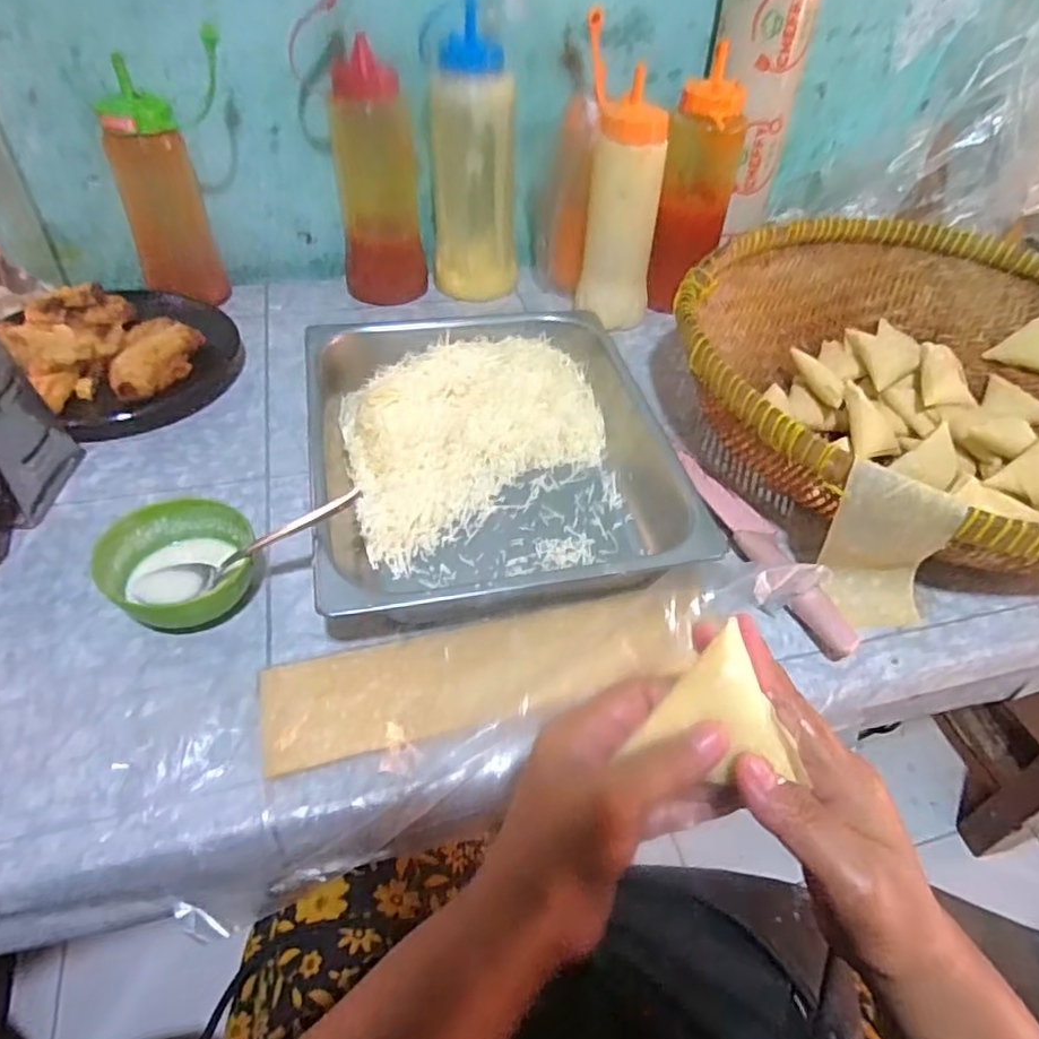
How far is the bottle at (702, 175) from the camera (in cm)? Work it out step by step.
Endpoints: (718, 42), (681, 282)
Actual span ≈ 24.4 cm
Apparent span = √((718 - 681)² + (282 - 42)²) = 243 px
Focal length ≈ 690 px
Depth = focal length · actual span / apparent span = 690 · 24.4 / 243 = 69.3 cm
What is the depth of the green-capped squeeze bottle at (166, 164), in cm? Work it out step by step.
Endpoints: (204, 26), (218, 305)
Actual span ≈ 26.6 cm
Apparent span = √((218 - 204)² + (305 - 26)²) = 279 px
Depth = focal length · actual span / apparent span = 690 · 26.6 / 279 = 65.8 cm
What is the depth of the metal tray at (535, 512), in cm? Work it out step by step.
Endpoints: (312, 541), (727, 541)
Actual span ≈ 32.0 cm
Apparent span = 727 - 312 = 415 px
Depth = focal length · actual span / apparent span = 690 · 32.0 / 415 = 53.2 cm
